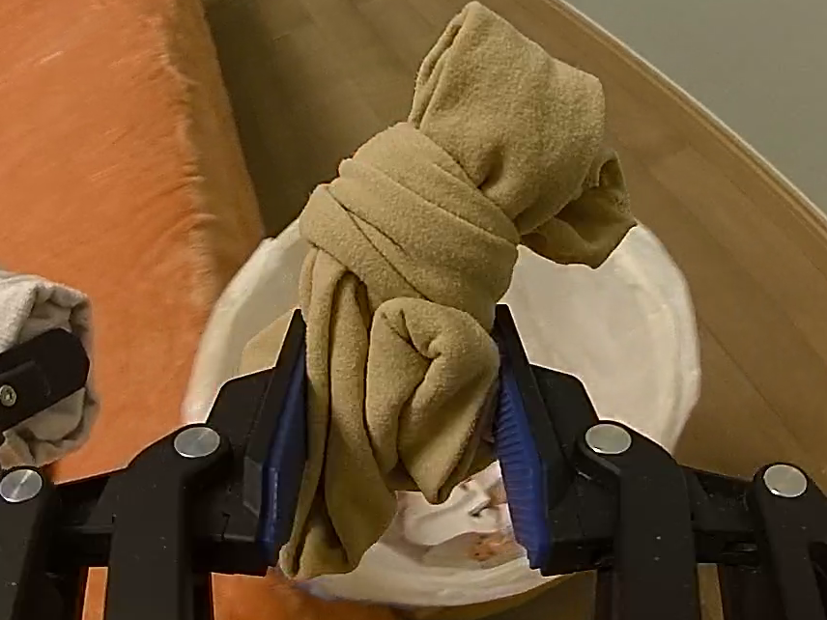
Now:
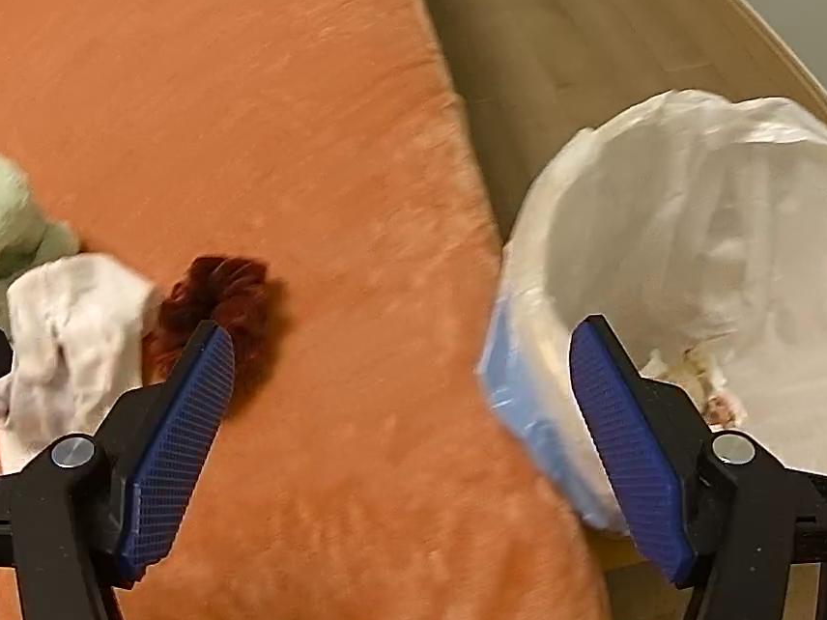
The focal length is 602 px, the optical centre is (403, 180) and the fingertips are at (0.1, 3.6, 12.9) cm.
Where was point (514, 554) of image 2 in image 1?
out of view
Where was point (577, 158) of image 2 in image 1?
[256, 269]
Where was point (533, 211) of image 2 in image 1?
[214, 325]
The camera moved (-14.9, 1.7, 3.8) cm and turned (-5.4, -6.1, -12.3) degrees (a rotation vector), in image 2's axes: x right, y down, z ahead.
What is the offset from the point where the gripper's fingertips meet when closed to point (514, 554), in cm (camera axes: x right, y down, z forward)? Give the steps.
In image 1: out of view, so can't triangulate
Estimated depth ~ 22.0 cm
Right of the camera ~ 4.8 cm
Down from the camera ~ 16.2 cm
Offset = (right, down, depth) - fingertips = (4.8, 16.2, 22.0) - (0.1, 3.6, 12.9) = (4.7, 12.6, 9.1) cm
Between the fingers? no
